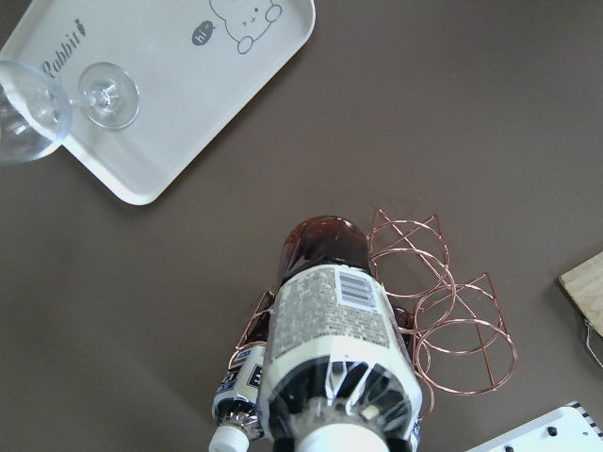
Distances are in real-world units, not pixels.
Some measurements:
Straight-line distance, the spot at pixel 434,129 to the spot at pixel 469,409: 0.37 meters.
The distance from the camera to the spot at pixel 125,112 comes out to 0.48 meters.
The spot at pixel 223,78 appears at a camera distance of 0.46 meters.
